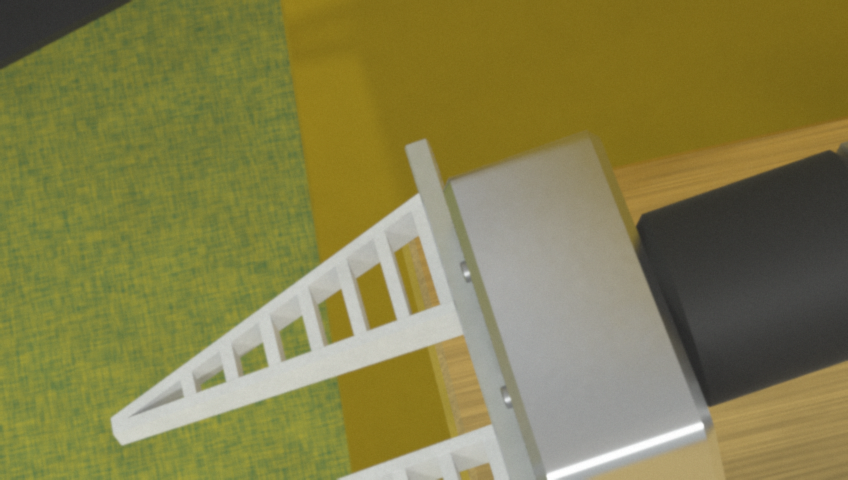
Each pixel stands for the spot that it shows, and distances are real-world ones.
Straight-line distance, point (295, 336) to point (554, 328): 1133 millimeters.
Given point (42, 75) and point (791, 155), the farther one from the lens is point (42, 75).
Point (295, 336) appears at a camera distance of 1520 millimeters.
